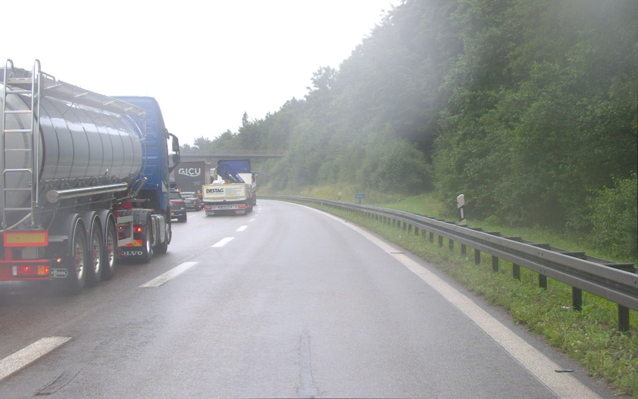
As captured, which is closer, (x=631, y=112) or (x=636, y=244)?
(x=636, y=244)

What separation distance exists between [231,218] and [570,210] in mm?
30418

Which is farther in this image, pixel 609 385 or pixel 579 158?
pixel 579 158

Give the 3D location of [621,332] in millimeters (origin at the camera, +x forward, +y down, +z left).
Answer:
(10676, 1280, -2853)

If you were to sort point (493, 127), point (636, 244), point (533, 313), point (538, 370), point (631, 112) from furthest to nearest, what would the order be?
1. point (493, 127)
2. point (631, 112)
3. point (636, 244)
4. point (533, 313)
5. point (538, 370)

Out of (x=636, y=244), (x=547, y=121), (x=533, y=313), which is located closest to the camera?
(x=533, y=313)

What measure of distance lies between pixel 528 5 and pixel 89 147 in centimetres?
3191

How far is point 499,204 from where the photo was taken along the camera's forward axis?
52.3 m

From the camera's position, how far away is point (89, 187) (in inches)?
712

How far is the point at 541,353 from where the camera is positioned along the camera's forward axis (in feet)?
33.5

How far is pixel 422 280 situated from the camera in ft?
59.0

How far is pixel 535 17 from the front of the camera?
1973 inches

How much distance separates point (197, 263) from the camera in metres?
22.5

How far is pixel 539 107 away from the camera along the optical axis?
40.8m

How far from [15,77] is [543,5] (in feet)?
113

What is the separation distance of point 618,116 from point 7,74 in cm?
2232

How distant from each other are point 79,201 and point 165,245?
5007 millimetres

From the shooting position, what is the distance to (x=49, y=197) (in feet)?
49.6

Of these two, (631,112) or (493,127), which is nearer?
(631,112)

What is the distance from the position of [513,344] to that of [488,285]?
5059 millimetres

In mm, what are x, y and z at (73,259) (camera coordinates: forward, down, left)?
(14634, 820, 3125)

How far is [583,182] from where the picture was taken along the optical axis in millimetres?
43122

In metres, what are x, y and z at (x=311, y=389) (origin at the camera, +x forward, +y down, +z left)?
(8.54, 1.44, 0.04)
